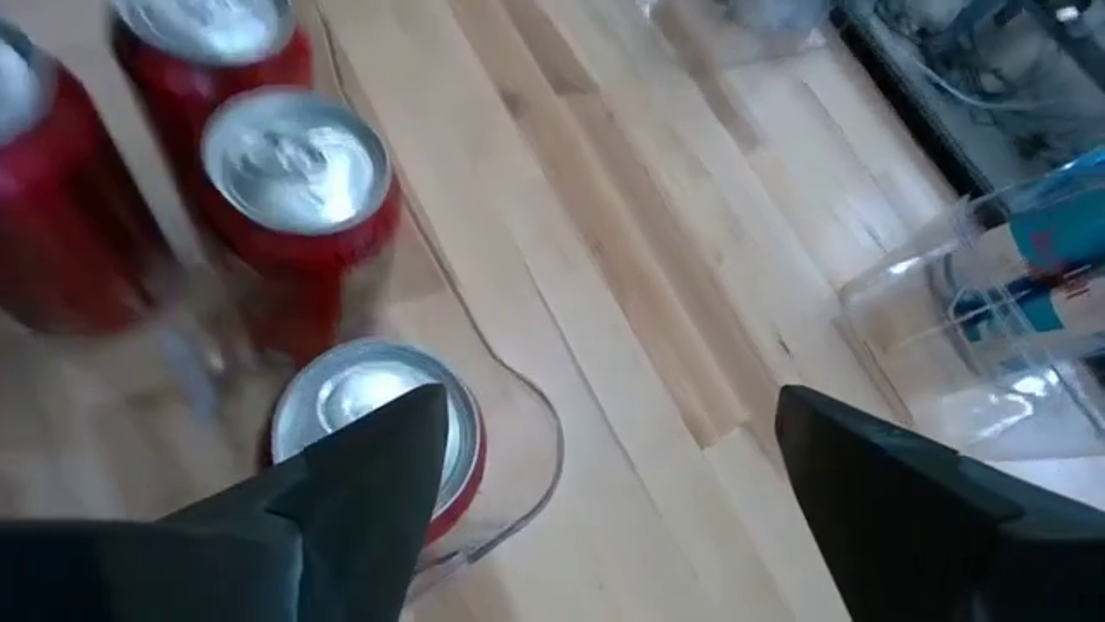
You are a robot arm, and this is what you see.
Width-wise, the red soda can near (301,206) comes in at 5.6 centimetres.
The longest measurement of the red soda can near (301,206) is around 8.0 centimetres.
